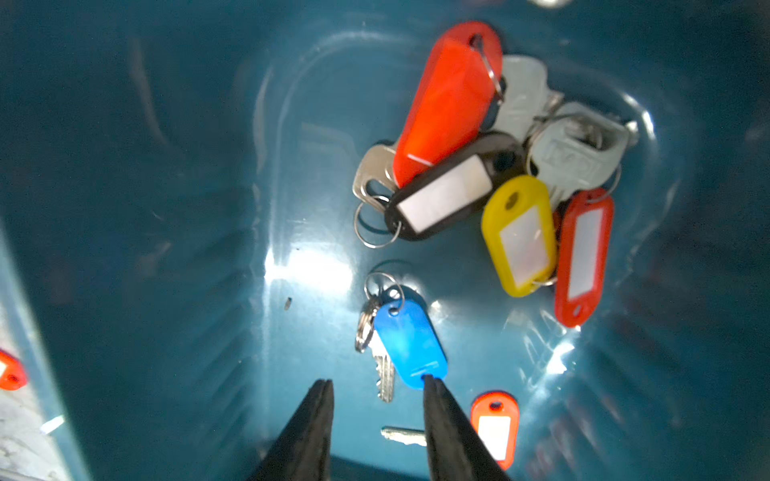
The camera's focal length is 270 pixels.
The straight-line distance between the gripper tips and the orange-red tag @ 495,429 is 7.3 centimeters.
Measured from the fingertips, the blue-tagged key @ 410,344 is 2.5 centimeters away.
